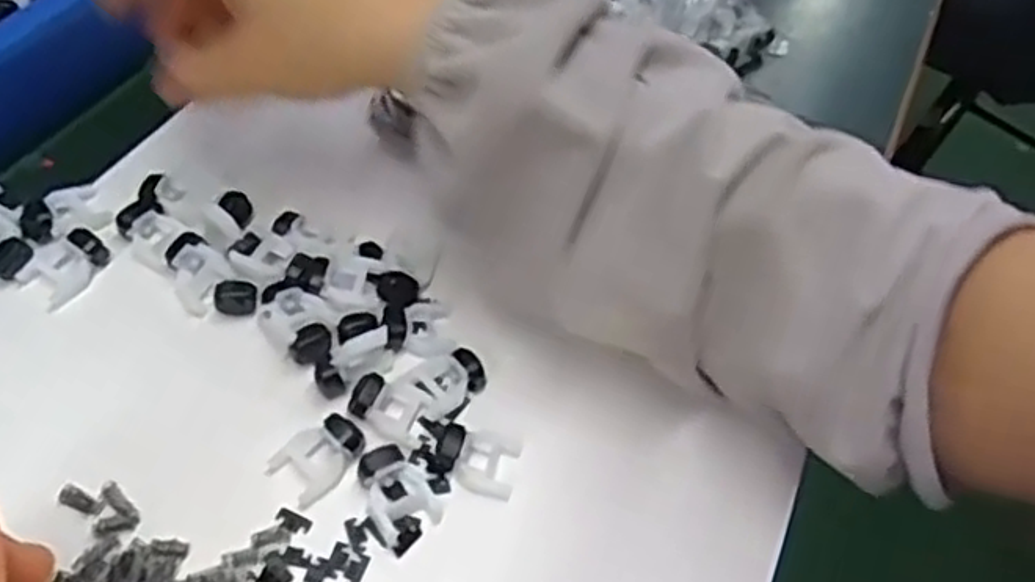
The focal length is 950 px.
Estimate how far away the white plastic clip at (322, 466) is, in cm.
32.7
